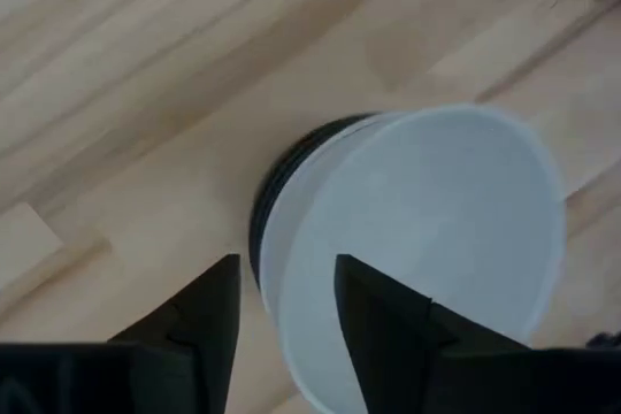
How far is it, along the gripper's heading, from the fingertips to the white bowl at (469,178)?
89 mm
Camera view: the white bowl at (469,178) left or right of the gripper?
right
